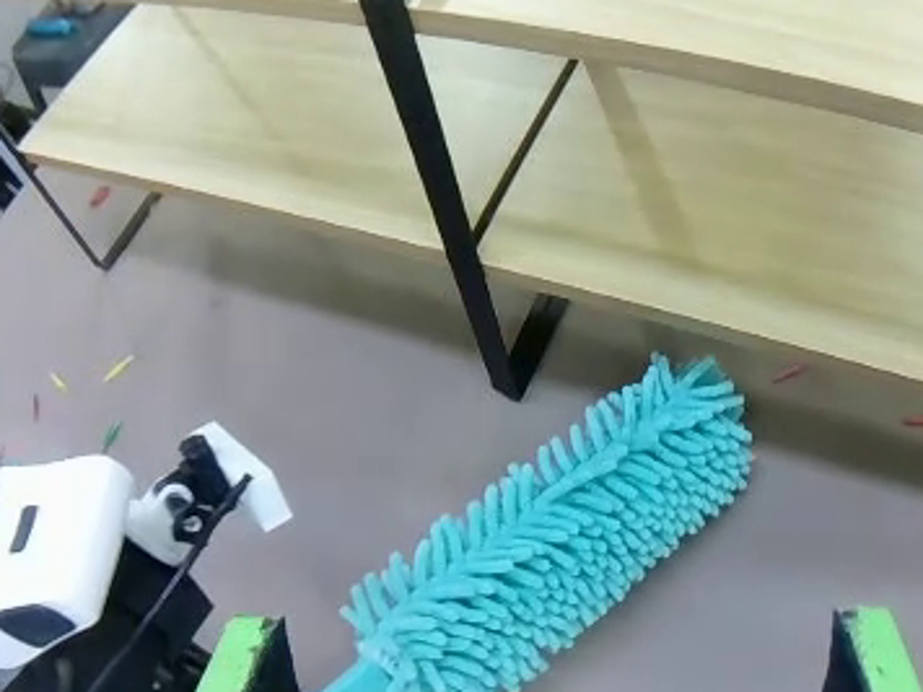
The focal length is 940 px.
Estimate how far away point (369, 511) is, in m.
0.637
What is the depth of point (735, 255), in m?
0.504
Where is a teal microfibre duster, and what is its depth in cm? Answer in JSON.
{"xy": [460, 623], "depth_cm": 46.9}
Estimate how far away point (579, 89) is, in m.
0.587
